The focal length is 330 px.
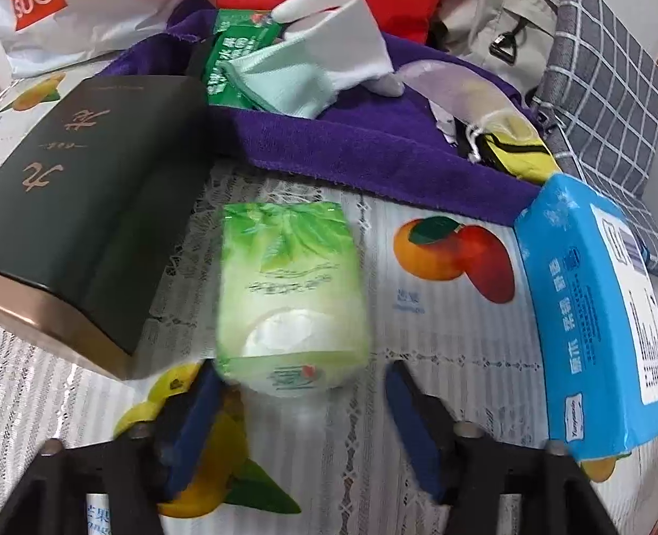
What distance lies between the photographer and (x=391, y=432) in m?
0.121

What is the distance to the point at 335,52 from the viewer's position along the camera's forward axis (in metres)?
0.184

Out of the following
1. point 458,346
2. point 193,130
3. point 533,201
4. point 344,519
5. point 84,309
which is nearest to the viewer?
point 84,309

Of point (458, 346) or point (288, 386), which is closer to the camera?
point (288, 386)

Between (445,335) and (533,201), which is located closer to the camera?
(445,335)

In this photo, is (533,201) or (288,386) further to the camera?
(533,201)

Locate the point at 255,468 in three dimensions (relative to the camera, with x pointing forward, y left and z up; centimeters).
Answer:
(10.3, 2.6, -7.5)

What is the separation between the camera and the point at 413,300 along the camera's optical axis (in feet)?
0.509

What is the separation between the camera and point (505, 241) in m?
0.193

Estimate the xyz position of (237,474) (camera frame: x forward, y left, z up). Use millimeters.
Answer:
(100, 33, -77)

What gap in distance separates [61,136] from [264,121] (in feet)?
0.311

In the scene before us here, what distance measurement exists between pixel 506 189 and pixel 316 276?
0.454ft

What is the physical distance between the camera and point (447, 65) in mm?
232

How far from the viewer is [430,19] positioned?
266 millimetres

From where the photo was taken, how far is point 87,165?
82 millimetres

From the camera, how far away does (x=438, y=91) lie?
21.1 cm

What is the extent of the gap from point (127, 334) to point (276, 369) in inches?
2.18

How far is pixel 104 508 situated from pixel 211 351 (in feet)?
0.273

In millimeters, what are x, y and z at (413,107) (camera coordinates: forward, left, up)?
(246, -73, 134)

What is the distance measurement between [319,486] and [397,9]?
1.248ft

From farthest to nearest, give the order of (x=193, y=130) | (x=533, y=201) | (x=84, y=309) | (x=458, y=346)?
(x=533, y=201), (x=458, y=346), (x=193, y=130), (x=84, y=309)

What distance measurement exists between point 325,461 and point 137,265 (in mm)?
101

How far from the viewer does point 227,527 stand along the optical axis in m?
0.088
